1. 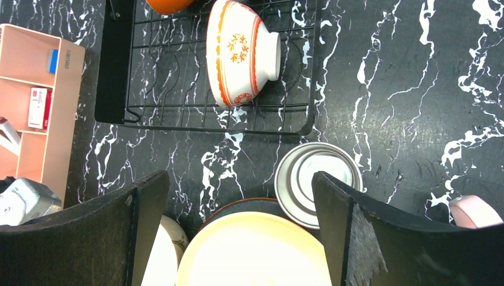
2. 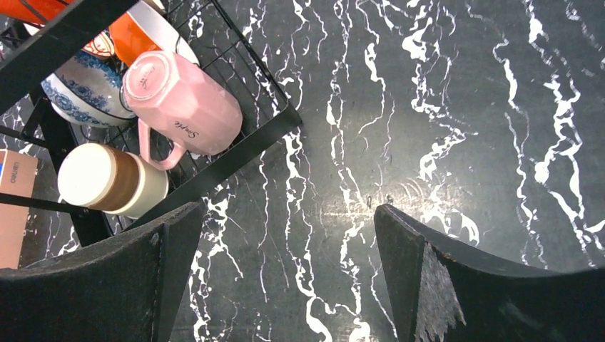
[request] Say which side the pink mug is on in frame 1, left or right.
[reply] right
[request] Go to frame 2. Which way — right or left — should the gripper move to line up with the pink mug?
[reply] left
